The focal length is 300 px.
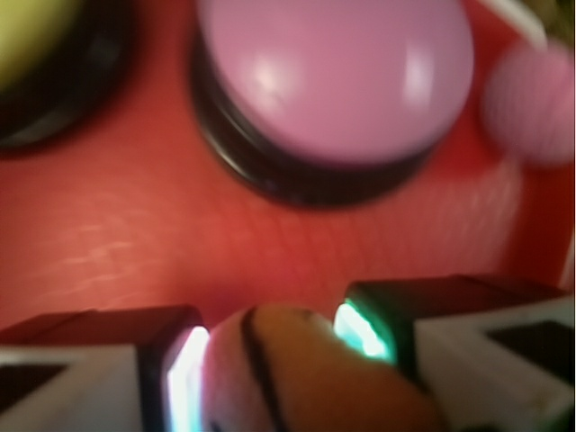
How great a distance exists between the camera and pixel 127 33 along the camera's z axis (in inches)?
3.65

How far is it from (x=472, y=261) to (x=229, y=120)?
9.8 centimetres

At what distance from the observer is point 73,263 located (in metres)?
0.091

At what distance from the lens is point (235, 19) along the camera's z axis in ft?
0.219

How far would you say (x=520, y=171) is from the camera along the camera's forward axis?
4.32 inches

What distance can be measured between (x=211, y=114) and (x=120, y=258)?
0.053 meters

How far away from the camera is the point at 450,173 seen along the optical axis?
0.348 feet

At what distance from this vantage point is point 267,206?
0.099m

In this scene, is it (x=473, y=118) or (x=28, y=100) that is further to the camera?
(x=473, y=118)

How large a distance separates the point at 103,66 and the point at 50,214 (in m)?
0.050

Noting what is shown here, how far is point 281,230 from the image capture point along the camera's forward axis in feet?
0.324

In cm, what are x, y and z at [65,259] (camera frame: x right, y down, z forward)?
(-6.6, 1.3, 9.1)

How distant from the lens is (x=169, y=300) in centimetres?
9.4

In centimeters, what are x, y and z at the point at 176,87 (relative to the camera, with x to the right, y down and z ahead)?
(-3.2, -4.4, 9.7)

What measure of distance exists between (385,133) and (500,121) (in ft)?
0.177

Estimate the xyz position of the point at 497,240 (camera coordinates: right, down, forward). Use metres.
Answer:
(0.084, 0.008, 0.107)

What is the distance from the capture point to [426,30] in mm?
71

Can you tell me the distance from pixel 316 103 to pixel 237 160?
0.029 m

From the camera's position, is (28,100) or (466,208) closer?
(28,100)

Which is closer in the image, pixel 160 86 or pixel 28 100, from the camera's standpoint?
pixel 28 100

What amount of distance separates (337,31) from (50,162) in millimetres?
94
